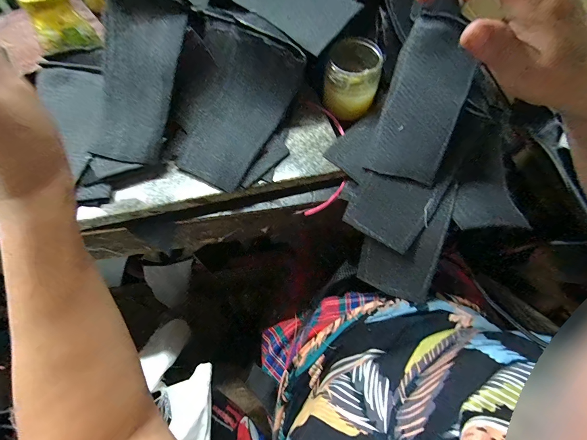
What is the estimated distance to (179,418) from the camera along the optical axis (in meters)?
0.37

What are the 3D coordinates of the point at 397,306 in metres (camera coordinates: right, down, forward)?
(0.127, 0.106, 0.346)

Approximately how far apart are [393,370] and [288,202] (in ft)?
0.70

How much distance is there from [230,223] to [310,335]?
0.18 metres

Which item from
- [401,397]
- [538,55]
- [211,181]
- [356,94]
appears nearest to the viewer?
[538,55]

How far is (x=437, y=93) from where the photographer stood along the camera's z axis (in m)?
0.34

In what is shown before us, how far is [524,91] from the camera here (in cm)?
20.2

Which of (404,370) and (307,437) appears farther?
(404,370)

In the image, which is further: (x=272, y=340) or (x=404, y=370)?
(x=272, y=340)

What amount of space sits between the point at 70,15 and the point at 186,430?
1.828 feet

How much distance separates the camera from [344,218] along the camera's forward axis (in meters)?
0.36

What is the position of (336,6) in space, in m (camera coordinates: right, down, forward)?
(0.056, -0.283, 0.377)

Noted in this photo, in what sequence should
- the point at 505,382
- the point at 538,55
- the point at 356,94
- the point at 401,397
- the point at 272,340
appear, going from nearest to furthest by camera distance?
the point at 538,55 → the point at 505,382 → the point at 401,397 → the point at 356,94 → the point at 272,340

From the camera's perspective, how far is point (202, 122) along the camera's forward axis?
36.3cm

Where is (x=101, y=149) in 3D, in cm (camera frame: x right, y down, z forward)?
(-22.9, -8.4, 33.9)

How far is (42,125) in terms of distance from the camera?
200mm

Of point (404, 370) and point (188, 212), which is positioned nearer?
point (404, 370)

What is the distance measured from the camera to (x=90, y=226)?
329 millimetres

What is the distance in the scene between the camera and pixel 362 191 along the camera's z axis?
36.3 cm

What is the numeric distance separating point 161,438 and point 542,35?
1.272 ft

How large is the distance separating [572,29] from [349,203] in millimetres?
232

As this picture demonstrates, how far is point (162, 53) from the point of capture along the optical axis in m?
0.34
